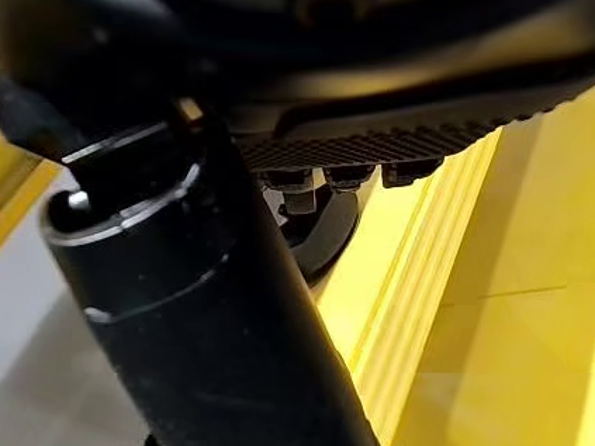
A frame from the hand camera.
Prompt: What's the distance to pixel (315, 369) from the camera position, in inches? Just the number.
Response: 2.5

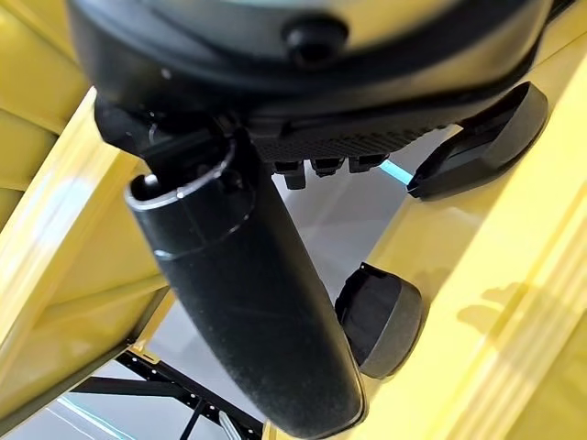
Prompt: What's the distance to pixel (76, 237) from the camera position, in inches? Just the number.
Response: 9.5

